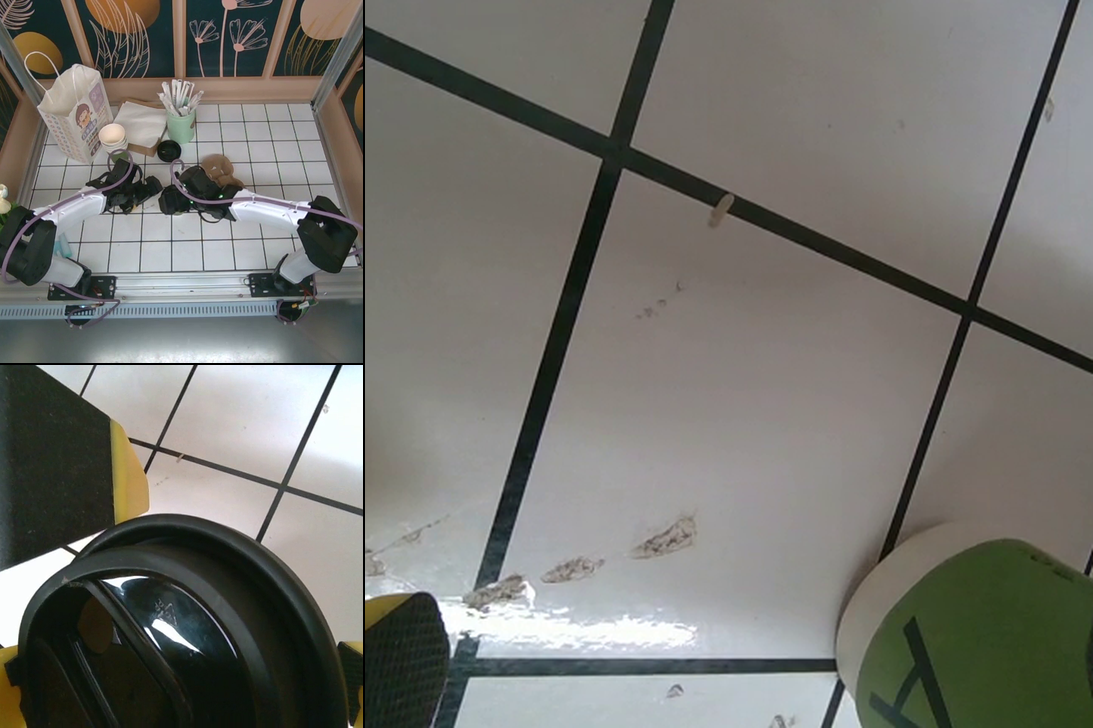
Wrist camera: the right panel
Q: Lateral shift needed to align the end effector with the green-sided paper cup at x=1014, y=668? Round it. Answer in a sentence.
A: The left/right displacement of the green-sided paper cup at x=1014, y=668 relative to the tool tip is 2 inches right.
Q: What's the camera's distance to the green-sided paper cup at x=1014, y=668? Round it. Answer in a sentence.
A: Seen from the camera, the green-sided paper cup at x=1014, y=668 lies at a depth of 5 inches.
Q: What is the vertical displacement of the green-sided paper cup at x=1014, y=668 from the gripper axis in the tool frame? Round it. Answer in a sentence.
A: For the arm to point straight at the green-sided paper cup at x=1014, y=668, its up/down shift in the gripper's own frame is 1 inch down.
